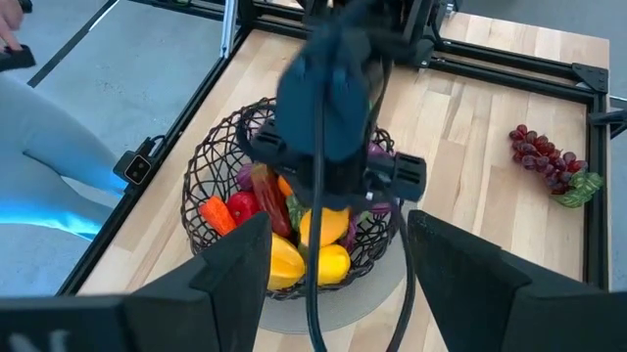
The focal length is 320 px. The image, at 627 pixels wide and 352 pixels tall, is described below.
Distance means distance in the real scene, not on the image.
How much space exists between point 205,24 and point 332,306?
7.064ft

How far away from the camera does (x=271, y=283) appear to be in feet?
1.283

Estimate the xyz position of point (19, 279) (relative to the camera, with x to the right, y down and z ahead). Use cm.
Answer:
(-125.9, 45.5, 133.3)

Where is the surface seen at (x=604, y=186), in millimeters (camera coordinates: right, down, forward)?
(476, 21, 508)

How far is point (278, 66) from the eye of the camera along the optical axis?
2.308 feet

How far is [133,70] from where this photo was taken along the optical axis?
1.922 metres

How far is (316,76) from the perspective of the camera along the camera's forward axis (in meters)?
0.188

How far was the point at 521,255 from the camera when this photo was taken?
18.90 inches

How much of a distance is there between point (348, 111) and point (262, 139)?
0.482ft

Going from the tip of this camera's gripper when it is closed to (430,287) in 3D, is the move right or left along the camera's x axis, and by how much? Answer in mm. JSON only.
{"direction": "right", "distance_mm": 23}

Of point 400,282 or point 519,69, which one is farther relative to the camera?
point 519,69

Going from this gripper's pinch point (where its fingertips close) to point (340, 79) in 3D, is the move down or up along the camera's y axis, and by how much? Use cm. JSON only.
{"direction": "up", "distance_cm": 7.4}

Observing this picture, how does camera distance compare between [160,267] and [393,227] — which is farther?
[160,267]

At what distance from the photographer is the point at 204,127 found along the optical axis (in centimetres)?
63.6

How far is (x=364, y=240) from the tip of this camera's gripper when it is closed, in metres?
0.361

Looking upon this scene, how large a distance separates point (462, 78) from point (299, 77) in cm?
57.4

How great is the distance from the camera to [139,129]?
169.9cm

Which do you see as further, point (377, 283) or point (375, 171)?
point (377, 283)

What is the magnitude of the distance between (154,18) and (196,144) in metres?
2.046

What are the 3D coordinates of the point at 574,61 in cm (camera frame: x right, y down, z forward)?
(54.6, -23.5, 65.0)

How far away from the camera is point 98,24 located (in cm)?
216.0

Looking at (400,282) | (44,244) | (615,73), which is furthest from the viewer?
(615,73)

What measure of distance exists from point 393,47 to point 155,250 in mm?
492

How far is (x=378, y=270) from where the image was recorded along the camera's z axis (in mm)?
485

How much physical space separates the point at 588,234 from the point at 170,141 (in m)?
0.734

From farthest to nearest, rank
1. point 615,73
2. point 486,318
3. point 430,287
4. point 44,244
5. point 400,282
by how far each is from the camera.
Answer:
point 615,73 > point 44,244 > point 400,282 > point 430,287 > point 486,318

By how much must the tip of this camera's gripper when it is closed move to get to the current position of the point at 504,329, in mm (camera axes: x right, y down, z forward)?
(27, 12, -48)
